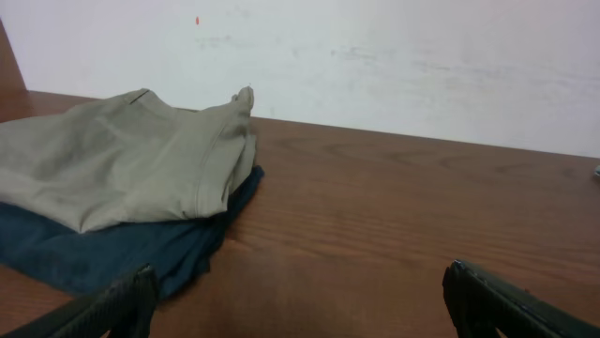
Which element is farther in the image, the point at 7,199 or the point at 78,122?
the point at 78,122

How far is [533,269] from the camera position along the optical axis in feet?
1.12

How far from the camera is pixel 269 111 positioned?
616 mm

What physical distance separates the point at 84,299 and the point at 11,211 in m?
0.28

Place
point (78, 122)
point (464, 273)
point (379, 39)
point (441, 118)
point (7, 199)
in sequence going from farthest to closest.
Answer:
point (441, 118) → point (379, 39) → point (78, 122) → point (7, 199) → point (464, 273)

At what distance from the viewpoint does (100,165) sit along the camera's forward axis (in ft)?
1.02

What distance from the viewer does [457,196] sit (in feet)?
1.49

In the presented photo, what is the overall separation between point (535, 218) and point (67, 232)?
0.56 meters

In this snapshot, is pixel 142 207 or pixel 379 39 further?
pixel 379 39

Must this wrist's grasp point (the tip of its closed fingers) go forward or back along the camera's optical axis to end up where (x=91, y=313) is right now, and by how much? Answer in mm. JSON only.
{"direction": "back", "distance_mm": 30}

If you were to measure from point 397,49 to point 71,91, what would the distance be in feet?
2.11

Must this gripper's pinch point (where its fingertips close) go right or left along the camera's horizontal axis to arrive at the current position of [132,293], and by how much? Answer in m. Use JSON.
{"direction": "left", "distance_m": 0.044}

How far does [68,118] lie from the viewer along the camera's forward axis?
34.8cm

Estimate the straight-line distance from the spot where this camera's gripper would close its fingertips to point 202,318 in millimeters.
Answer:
198

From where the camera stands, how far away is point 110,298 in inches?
2.81

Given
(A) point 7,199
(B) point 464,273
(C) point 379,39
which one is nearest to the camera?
(B) point 464,273

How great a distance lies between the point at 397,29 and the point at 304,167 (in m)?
0.30

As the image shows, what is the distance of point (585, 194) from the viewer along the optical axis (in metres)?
0.50

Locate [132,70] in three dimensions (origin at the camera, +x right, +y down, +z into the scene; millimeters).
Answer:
(-329, -191, 586)

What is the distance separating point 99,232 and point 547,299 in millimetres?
437

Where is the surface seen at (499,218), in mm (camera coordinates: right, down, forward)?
(273, 67, 419)

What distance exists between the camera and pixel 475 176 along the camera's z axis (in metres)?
0.52

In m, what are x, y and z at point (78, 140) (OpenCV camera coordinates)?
(-0.252, -0.033, 0.338)

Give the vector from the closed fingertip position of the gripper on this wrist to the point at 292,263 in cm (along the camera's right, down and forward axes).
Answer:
(-1.0, 6.2, 21.7)

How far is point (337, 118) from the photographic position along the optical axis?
0.62 m

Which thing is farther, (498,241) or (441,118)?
(441,118)

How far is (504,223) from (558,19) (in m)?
0.38
